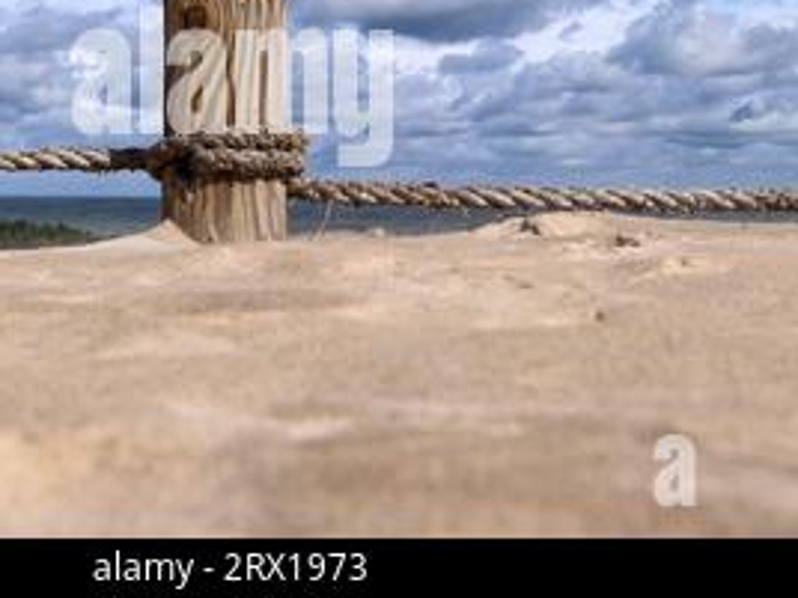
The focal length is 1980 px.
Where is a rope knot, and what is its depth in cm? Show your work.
Location: (227, 156)
Endpoints: (144, 159), (305, 153)
Span in pixels = √((305 − 144)² + (159 − 153)²) = 161 px
Real span ≈ 15.7 cm
Distance = focal length × real span ÷ span in pixels = 1980 × 15.7 ÷ 161 = 193.1 cm
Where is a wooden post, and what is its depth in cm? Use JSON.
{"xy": [224, 99], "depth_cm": 194.2}
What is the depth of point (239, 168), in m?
1.919
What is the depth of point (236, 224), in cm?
195.1
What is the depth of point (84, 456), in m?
1.112
